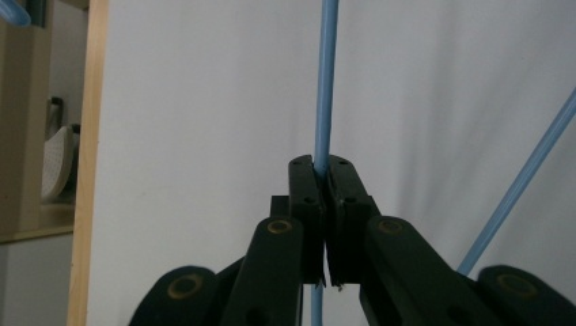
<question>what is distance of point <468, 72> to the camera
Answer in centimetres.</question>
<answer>14.7 cm</answer>
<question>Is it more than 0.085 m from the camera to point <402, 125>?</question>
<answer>yes</answer>
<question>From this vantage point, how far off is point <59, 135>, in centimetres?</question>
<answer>144.6 cm</answer>
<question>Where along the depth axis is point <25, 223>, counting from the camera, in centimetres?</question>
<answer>102.9 cm</answer>
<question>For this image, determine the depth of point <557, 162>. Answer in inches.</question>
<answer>5.1 in</answer>
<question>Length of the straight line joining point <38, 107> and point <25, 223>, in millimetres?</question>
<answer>411 mm</answer>
